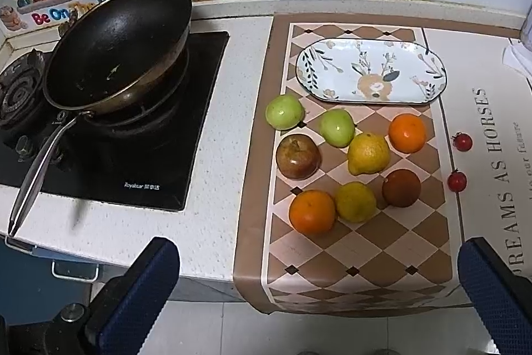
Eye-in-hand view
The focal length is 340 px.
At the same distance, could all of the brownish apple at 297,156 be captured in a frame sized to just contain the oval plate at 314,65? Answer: yes
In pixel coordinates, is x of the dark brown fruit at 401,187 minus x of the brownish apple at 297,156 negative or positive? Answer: positive
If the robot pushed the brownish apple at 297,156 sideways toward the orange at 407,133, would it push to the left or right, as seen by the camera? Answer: right
